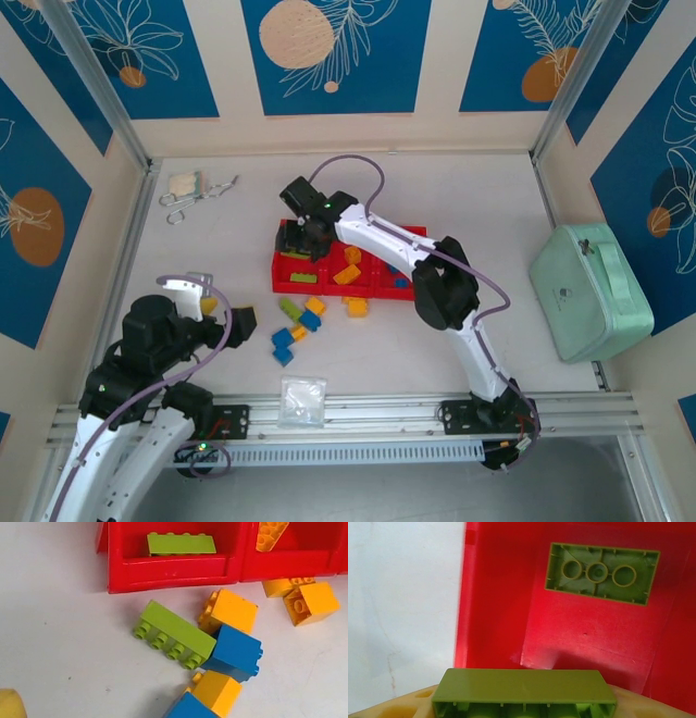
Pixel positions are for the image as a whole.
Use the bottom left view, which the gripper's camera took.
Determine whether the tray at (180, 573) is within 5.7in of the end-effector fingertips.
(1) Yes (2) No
2
